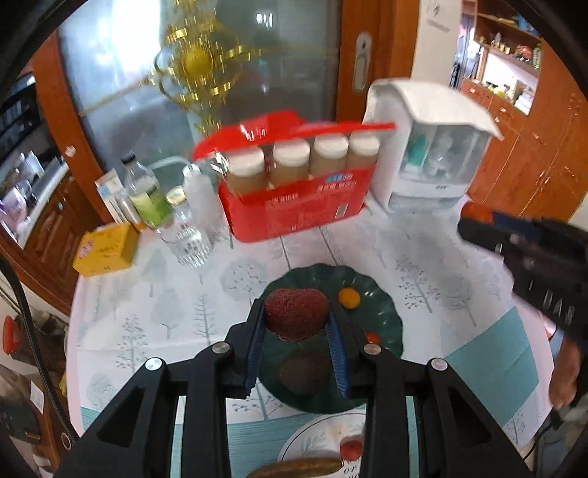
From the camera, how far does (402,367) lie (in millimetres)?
70

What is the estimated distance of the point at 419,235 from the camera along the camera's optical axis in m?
0.455

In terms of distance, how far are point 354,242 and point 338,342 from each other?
37.8 cm

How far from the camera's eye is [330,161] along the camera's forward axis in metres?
0.331

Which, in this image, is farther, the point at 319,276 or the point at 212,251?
the point at 212,251

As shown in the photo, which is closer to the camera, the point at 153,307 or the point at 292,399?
the point at 292,399

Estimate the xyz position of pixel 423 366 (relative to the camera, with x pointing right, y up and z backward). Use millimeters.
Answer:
(51, -46, -68)

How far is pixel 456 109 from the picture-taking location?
0.280 meters

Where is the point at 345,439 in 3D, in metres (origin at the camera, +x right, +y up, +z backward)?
(0.077, -0.277, -0.237)

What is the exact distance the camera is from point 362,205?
0.507 meters

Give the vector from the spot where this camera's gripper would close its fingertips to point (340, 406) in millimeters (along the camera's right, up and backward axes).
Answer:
(67, -182, -123)

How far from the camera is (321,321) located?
0.107 m

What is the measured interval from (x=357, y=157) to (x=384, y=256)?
19.8 centimetres

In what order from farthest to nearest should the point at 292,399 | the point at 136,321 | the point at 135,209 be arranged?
the point at 135,209
the point at 136,321
the point at 292,399

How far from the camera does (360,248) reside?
43.6 cm

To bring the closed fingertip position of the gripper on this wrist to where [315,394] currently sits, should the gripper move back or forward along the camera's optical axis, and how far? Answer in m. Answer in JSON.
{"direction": "forward", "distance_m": 0.124}

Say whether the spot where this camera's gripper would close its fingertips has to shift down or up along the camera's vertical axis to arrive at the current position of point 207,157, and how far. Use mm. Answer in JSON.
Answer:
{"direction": "up", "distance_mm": 159}

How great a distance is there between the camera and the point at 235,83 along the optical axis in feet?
1.198

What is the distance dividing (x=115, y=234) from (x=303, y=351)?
0.475 meters

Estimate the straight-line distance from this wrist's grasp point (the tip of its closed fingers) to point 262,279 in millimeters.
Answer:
274

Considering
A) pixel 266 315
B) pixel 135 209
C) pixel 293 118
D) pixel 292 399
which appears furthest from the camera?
pixel 135 209

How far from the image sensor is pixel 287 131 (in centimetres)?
29.2

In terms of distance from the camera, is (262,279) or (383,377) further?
(262,279)

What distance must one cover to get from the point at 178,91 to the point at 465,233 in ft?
1.718

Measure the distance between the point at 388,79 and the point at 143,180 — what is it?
59.1 centimetres

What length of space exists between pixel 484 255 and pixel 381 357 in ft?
1.855

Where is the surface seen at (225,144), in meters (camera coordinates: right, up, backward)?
(-0.091, 0.143, -0.275)
